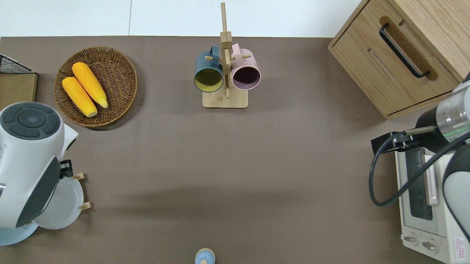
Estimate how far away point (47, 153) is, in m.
0.374
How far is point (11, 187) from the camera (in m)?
0.339
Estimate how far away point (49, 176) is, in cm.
37.8
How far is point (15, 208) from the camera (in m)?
0.340
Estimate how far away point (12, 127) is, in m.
0.340
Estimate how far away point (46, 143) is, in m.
0.363
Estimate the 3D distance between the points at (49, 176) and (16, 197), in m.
0.046
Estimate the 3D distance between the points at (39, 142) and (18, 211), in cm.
9.5
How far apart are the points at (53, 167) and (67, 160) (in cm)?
21.6
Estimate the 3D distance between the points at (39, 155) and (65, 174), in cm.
28.8
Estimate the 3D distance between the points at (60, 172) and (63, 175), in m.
0.251
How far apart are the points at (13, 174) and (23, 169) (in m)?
0.012
